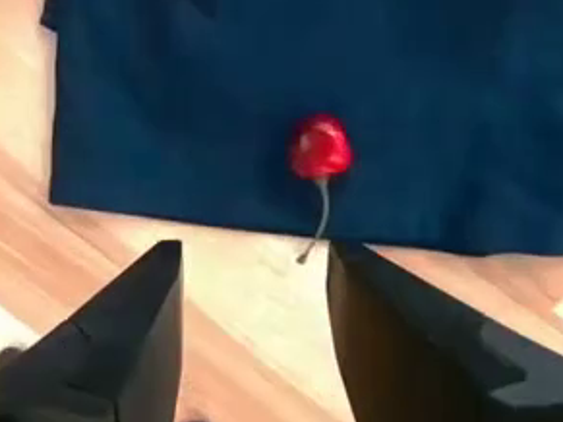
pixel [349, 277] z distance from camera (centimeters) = 9.4
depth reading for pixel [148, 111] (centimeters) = 22.6
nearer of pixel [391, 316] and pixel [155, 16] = pixel [391, 316]
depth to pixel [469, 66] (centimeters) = 22.2
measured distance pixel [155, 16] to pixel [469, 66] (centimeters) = 11.0
